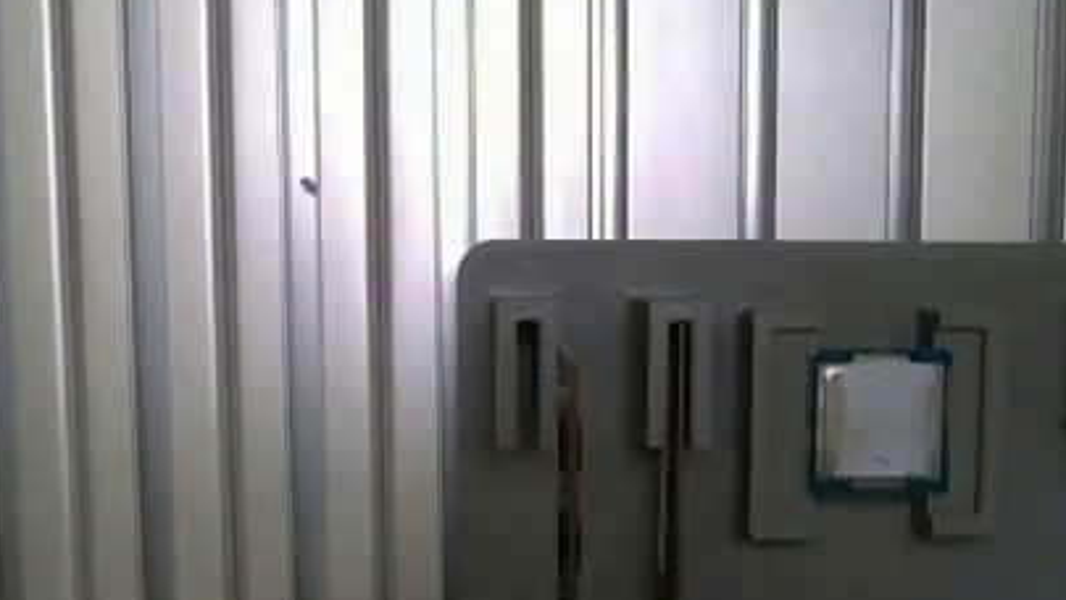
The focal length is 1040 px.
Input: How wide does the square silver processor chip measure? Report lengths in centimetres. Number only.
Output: 3.3
